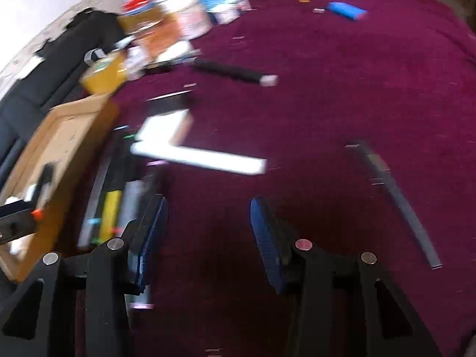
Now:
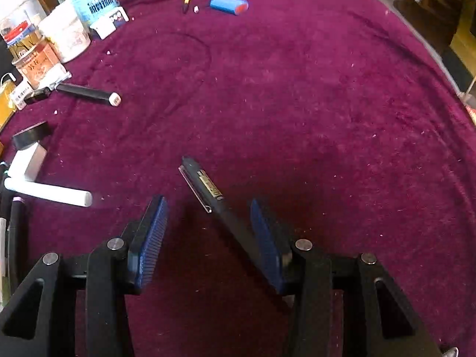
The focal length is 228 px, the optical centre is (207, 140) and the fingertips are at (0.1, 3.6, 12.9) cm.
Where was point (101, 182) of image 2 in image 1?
[269, 153]
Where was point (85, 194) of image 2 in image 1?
[261, 161]
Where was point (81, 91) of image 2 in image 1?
[224, 69]
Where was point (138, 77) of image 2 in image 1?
[284, 64]
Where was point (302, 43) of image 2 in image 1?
[417, 57]
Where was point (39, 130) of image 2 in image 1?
[183, 99]
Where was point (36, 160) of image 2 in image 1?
[185, 126]
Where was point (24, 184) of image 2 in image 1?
[168, 149]
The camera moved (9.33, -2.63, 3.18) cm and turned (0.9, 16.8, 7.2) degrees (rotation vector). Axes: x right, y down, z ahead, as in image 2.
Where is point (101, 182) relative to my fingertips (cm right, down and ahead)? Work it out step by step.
In image 1: (269, 153)
Lens distortion: too large to triangulate
Depth ≈ 18.9 cm
Right of the camera ≈ -9.6 cm
Down from the camera ≈ 3.8 cm
Offset = (right, down, depth) − fingertips = (-9.6, 3.8, 18.9) − (0.1, 3.6, 12.9) = (-9.7, 0.2, 6.0) cm
If I closed now, would that point be between the fingertips? no
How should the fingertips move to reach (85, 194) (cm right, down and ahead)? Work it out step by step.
In image 1: (261, 161)
Lens distortion: too large to triangulate
Depth ≈ 17.4 cm
Right of the camera ≈ -10.6 cm
Down from the camera ≈ 4.6 cm
Offset = (right, down, depth) − fingertips = (-10.6, 4.6, 17.4) − (0.1, 3.6, 12.9) = (-10.7, 1.0, 4.5) cm
If I closed now, would that point be between the fingertips? no
